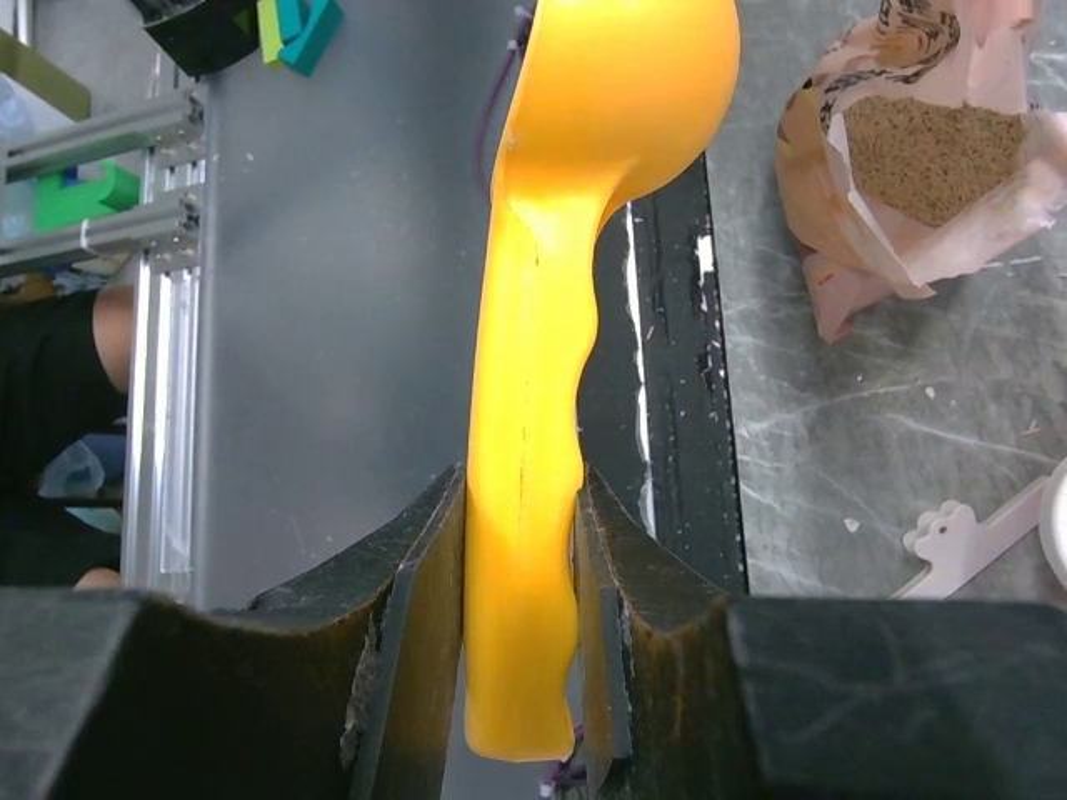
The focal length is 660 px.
How wide must the gripper open to fit around the handle located at (539, 300)? Measure in inches.
0.8 inches
What's the length of the vector from the handle located at (539, 300) to the paper litter bag located at (887, 132)? Measure in inches.
12.9 inches
Work out how long the handle located at (539, 300) is. Measure in inches.
4.2 inches
which one is more distant the paper litter bag or the handle located at (539, 300)
the paper litter bag
